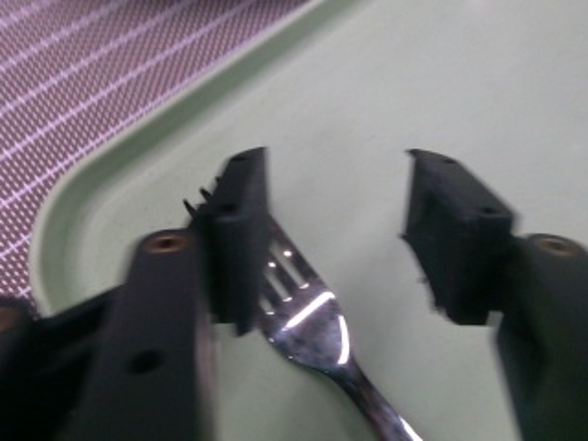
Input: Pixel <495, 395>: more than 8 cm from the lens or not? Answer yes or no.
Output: Yes
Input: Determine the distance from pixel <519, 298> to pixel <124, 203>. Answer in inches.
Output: About 4.3 in
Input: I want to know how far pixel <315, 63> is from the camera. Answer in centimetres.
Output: About 14.3 cm
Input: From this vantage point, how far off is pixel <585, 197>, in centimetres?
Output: About 14.8 cm
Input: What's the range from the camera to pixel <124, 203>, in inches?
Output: About 4.9 in
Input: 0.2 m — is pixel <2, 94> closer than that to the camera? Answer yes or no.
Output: Yes
